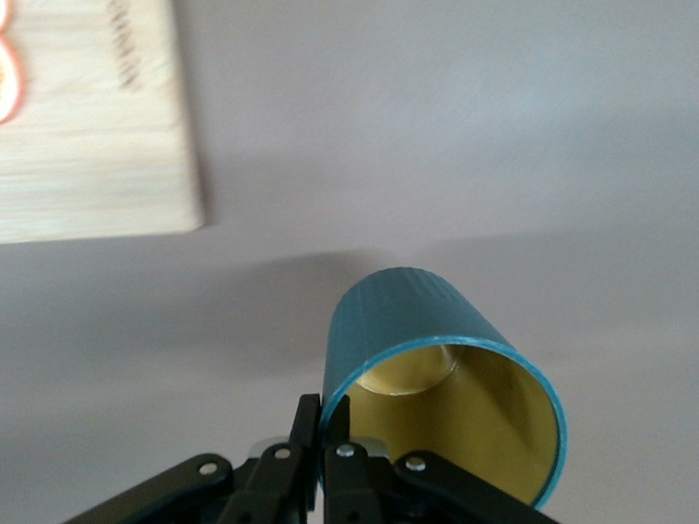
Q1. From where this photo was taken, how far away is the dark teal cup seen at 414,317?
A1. 147 mm

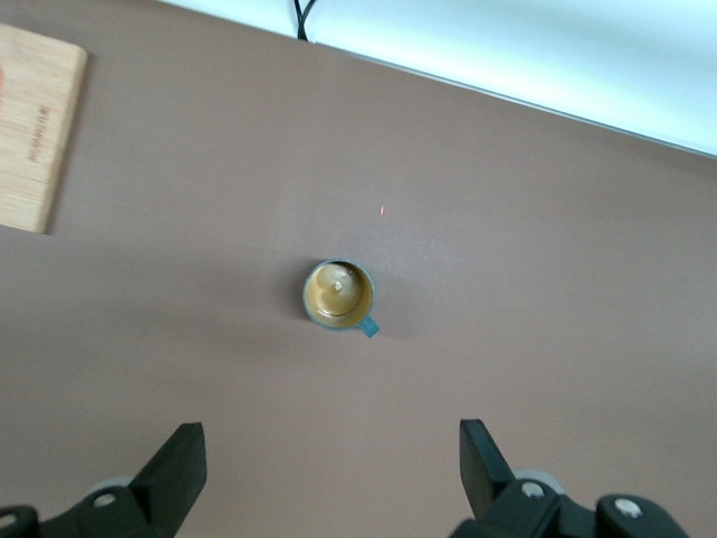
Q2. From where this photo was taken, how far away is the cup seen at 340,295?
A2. 581 mm

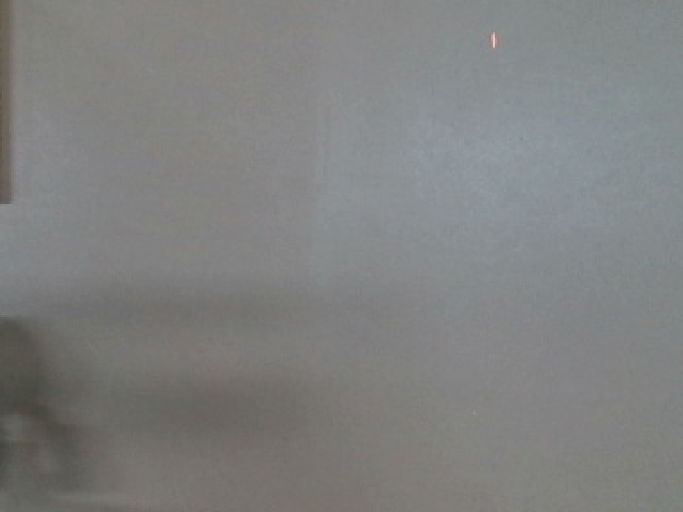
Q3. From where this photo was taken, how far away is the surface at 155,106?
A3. 579 mm

